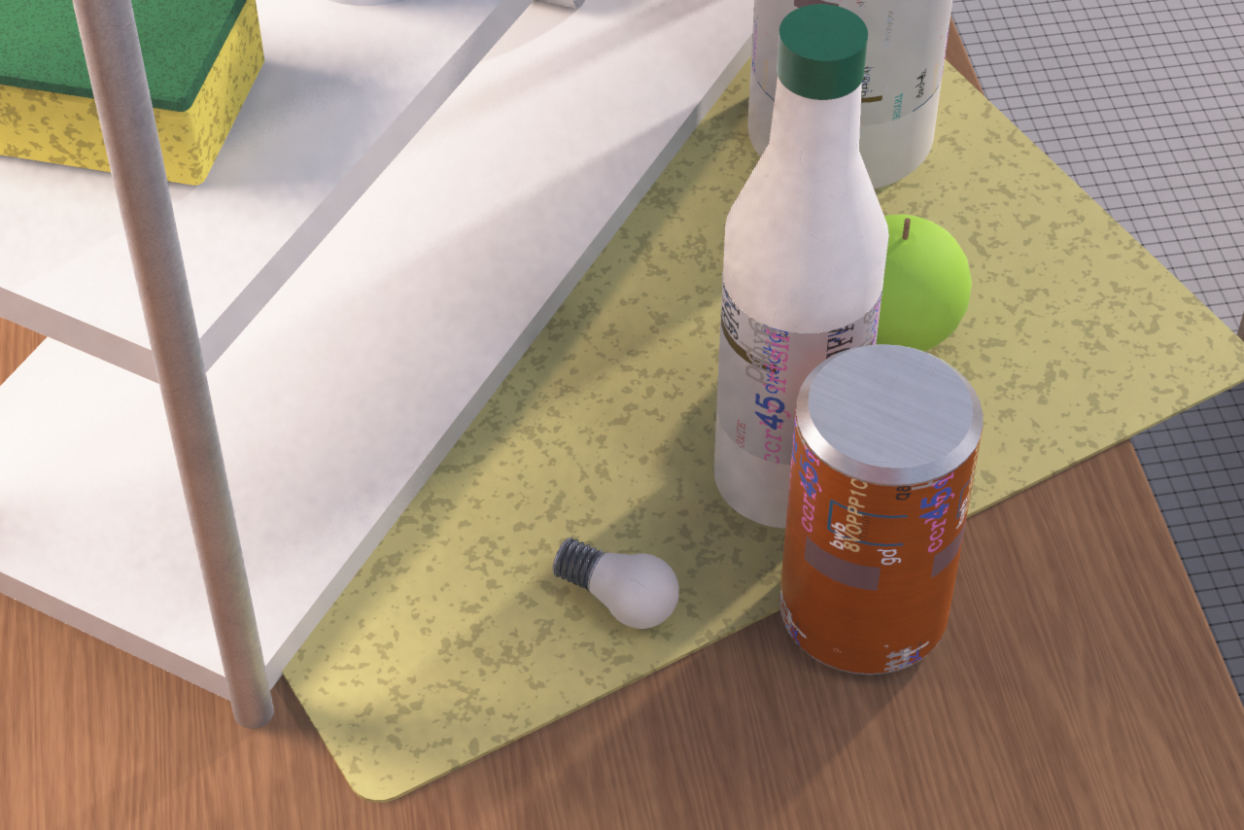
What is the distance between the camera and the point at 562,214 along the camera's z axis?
1.029m

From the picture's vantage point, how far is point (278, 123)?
0.799 m

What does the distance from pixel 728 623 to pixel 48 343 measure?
1.039ft

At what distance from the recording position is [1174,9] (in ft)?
8.377

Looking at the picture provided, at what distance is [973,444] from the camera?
2.629 feet

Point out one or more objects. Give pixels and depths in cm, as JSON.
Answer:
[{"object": "bottle", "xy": [796, 258], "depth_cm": 81.9}]

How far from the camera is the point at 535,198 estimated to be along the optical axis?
103.5 cm

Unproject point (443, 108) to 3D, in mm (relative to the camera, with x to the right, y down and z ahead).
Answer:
(-83, -144, 1076)

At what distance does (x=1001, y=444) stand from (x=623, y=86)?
10.36 inches

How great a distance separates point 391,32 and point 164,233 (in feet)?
0.607

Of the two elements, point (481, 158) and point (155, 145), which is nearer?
point (155, 145)

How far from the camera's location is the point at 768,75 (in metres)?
1.034

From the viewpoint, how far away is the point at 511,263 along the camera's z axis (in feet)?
3.308

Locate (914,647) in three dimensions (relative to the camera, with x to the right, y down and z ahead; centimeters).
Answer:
(11.1, 8.8, 87.0)

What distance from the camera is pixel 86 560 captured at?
0.900 m

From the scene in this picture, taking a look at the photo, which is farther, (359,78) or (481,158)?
(481,158)

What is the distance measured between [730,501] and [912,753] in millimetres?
134

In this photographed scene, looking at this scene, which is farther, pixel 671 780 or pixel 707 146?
pixel 707 146
